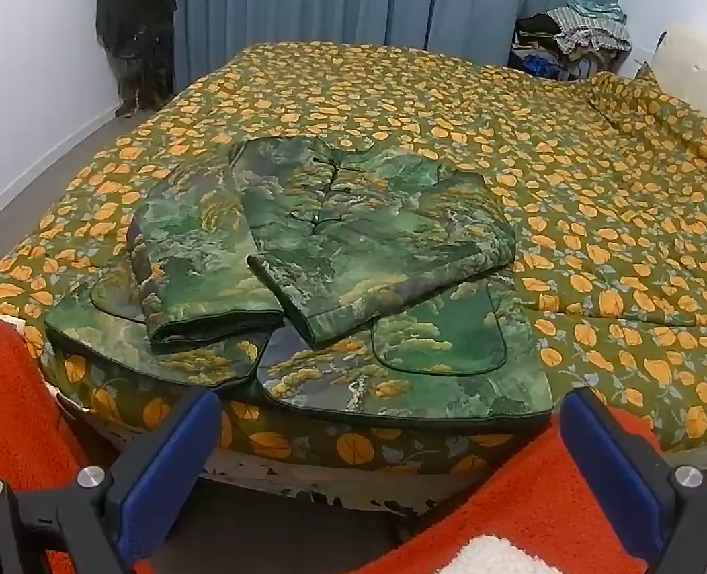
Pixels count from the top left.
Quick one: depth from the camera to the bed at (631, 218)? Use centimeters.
71.6 cm.

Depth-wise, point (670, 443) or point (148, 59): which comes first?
Point (670, 443).

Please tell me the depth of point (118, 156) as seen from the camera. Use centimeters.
75.2 cm.

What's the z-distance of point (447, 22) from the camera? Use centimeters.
208.3 cm.

